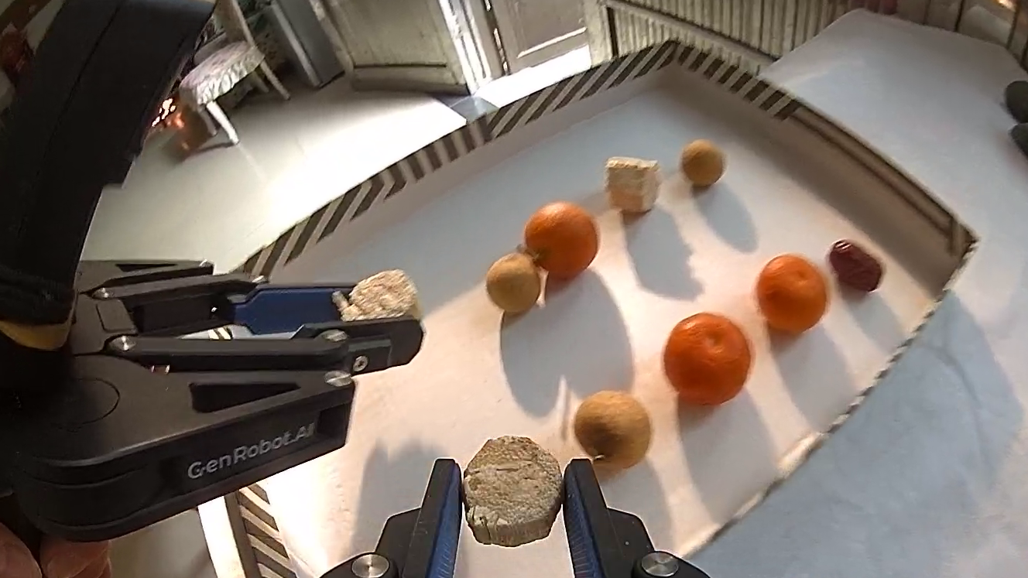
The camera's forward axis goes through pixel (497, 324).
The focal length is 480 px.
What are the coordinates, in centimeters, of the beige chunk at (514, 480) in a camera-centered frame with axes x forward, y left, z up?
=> (11.4, -0.3, -3.1)
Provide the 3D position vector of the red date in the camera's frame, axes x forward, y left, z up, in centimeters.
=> (16.6, -15.4, 4.0)
